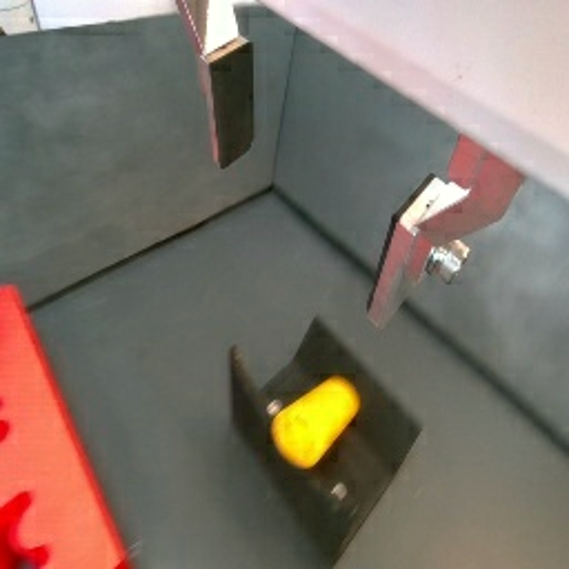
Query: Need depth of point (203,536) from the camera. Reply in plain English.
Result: The depth is 25.5 centimeters.
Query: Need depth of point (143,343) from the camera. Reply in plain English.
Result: The depth is 35.2 centimeters.
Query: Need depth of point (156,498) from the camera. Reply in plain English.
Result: The depth is 26.7 centimeters.
